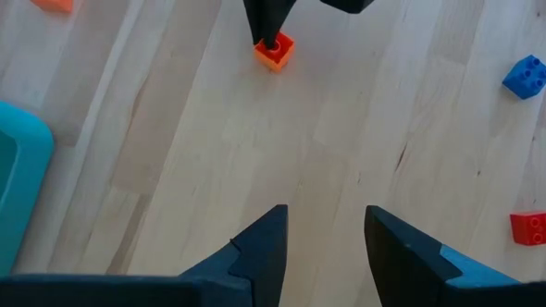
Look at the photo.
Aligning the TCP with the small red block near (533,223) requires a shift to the right.
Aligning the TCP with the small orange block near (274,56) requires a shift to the left.
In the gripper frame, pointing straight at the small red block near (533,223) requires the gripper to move down.
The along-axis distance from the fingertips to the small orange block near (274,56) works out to 0.237m.
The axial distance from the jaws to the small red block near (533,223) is 0.179m.
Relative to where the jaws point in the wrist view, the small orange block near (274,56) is 0.059m up.
